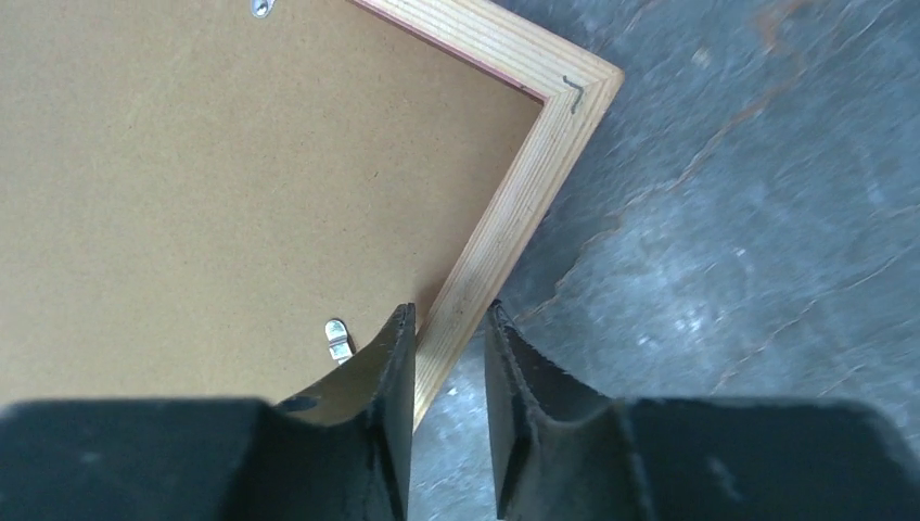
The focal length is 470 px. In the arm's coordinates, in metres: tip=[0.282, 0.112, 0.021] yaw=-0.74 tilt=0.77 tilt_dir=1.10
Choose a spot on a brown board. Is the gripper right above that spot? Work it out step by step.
Brown board: at (254, 163)
Where the gripper would land: (452, 314)
Gap right in the picture ≈ -0.071 m
Gap up in the picture ≈ 0.049 m
Picture right, in the arm's axes = (cos(yaw), sin(yaw)) = (cos(-0.74), sin(-0.74)) = (0.738, -0.674)
Picture up, in the arm's axes = (-sin(yaw), cos(yaw)) = (0.674, 0.738)
Move = gap right × picture right + gap up × picture up = -0.071 × (0.738, -0.674) + 0.049 × (0.674, 0.738) = (-0.019, 0.084) m
Target = tip + move = (0.282, 0.112) + (-0.019, 0.084) = (0.263, 0.196) m
Length of the move = √((-0.019)² + 0.084²) = 0.086 m
Lined up (within 0.02 m)? 0.086 ≥ 0.02, so no
